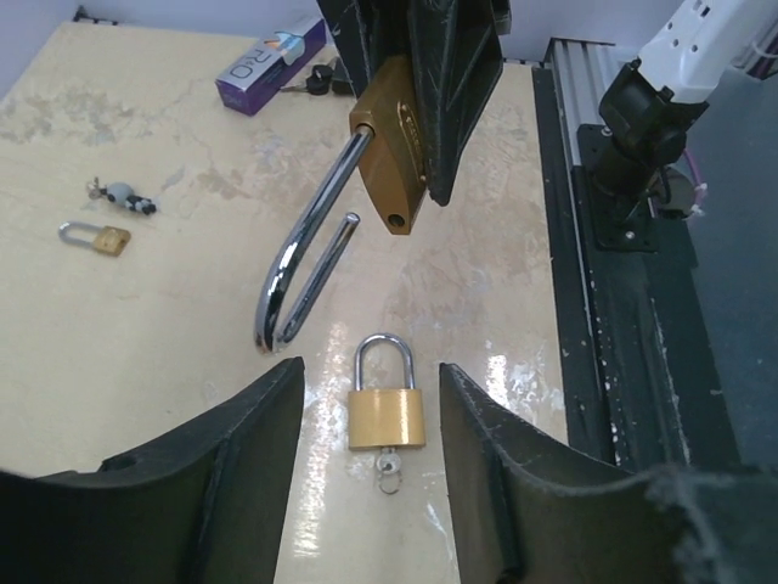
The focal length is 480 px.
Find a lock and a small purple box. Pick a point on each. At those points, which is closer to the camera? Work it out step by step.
Lock: at (393, 158), depth ≈ 17.5 cm
Small purple box: at (252, 79), depth ≈ 58.9 cm
Depths: 17.5 < 58.9
Closer: lock
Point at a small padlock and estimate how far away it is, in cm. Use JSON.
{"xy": [112, 240], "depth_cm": 49.8}
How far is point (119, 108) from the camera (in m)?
0.61
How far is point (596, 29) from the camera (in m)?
0.71
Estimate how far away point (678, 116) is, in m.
0.45
